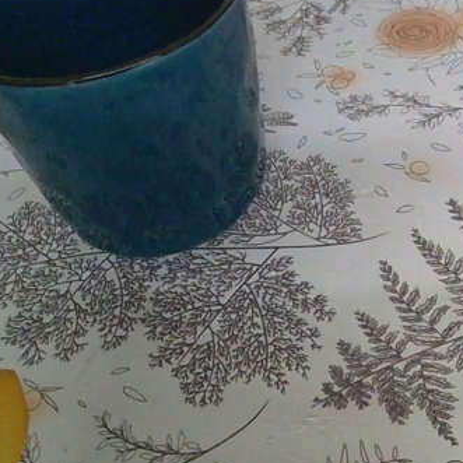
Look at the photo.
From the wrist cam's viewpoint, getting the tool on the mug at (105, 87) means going up.
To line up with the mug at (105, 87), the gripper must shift left.
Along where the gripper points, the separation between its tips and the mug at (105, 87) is 0.07 m.
